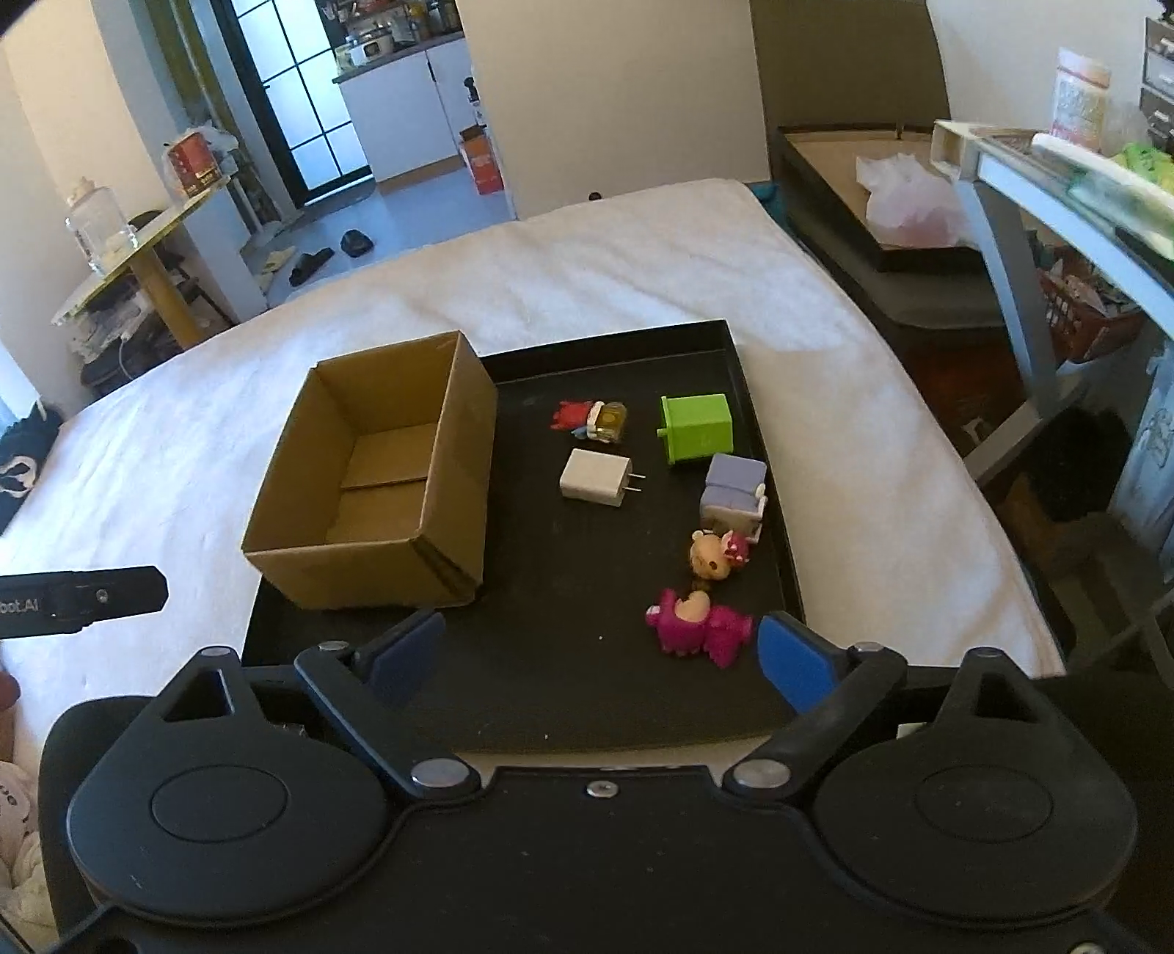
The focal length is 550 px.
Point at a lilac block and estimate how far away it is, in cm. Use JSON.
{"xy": [737, 481], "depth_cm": 34.1}
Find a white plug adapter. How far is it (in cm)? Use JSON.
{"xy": [596, 475], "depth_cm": 38.8}
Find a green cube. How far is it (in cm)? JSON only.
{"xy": [695, 428], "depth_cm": 36.8}
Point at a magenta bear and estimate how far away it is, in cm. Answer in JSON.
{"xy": [700, 624], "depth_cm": 30.2}
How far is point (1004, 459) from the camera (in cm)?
58.6
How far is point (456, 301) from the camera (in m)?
0.63
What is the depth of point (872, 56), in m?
0.61
